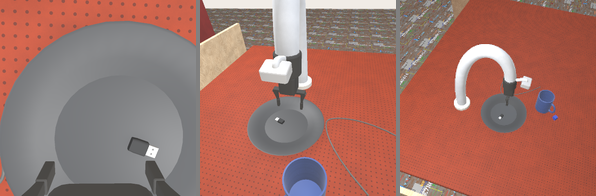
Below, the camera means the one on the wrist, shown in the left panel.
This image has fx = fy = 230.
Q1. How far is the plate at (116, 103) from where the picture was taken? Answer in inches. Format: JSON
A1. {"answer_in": 9.8}

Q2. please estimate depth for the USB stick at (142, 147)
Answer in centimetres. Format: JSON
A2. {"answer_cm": 24.6}

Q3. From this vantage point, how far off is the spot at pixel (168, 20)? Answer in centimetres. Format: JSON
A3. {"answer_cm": 24.1}

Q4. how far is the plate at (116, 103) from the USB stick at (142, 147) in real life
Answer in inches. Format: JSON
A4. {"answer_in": 2.2}

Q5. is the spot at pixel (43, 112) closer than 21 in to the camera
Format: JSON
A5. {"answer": true}

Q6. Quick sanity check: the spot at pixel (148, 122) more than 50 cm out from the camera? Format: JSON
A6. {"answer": false}

